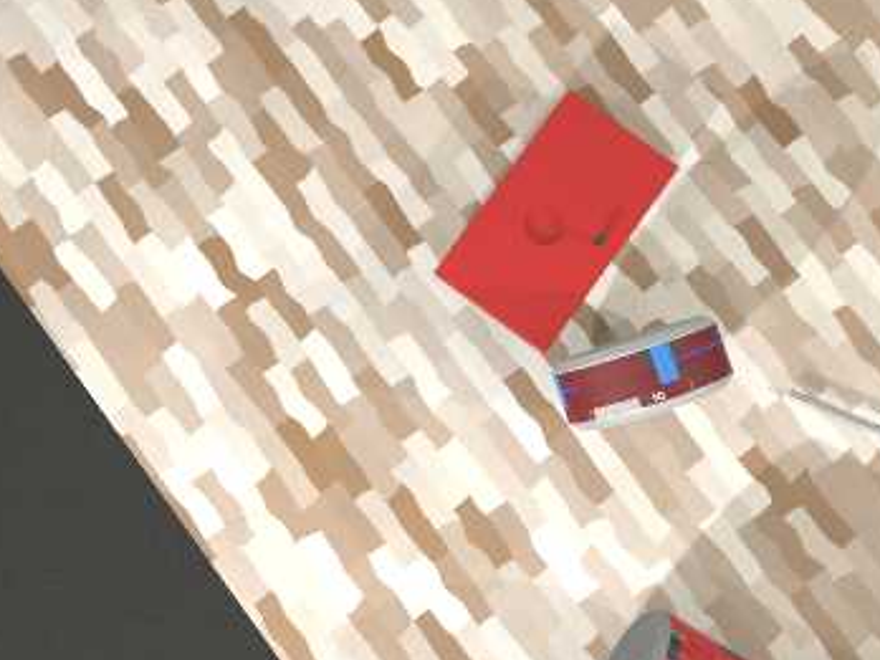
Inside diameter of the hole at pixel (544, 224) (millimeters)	22 millimeters
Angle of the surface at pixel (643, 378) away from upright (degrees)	80 deg
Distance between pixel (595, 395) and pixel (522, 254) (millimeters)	93 millimeters
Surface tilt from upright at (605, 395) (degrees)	53 deg
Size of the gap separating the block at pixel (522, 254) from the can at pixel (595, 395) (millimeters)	9 millimeters
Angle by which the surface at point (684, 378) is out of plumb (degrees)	75 deg
